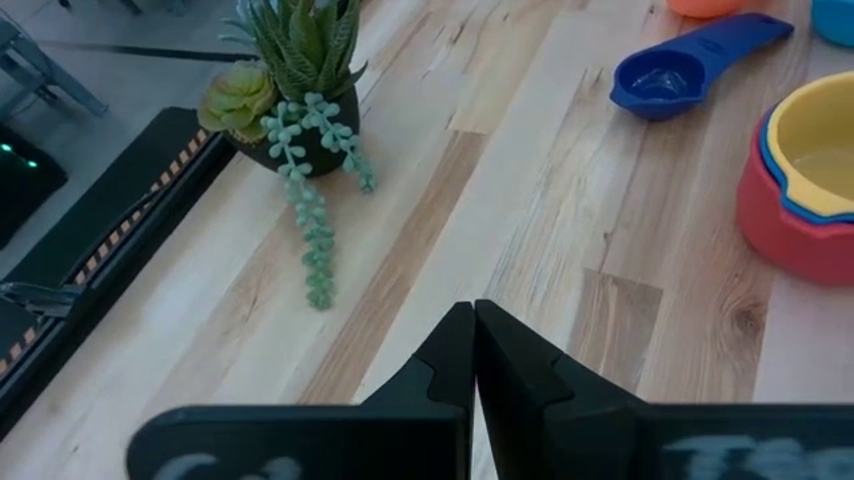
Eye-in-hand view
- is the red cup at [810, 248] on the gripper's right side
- yes
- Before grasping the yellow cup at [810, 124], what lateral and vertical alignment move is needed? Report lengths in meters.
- 0.167 m to the right, then 0.040 m up
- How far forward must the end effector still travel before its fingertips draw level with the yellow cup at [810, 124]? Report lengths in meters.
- approximately 0.112 m
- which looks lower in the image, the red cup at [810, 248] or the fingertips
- the fingertips
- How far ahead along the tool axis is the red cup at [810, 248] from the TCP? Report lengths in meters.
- approximately 0.068 m
